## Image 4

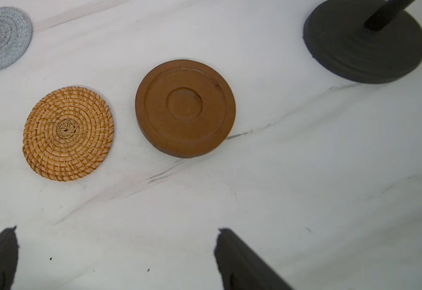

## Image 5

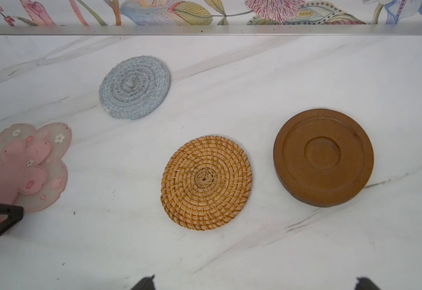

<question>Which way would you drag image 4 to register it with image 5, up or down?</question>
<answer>down</answer>
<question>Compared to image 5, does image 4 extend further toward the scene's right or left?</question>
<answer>right</answer>
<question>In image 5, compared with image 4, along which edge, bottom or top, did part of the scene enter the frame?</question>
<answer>top</answer>
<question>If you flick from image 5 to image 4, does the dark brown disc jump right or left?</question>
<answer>left</answer>
